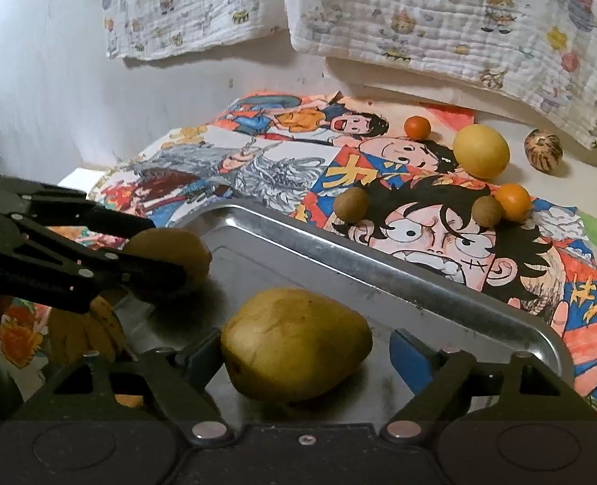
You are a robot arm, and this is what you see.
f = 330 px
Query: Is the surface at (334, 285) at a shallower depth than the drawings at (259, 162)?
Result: yes
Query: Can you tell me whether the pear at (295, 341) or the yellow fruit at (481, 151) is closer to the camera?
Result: the pear
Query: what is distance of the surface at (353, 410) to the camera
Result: 15.4 centimeters
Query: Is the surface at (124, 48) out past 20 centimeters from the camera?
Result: yes
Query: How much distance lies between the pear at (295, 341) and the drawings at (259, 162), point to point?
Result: 27.1 centimeters
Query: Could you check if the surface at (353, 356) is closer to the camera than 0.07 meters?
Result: no
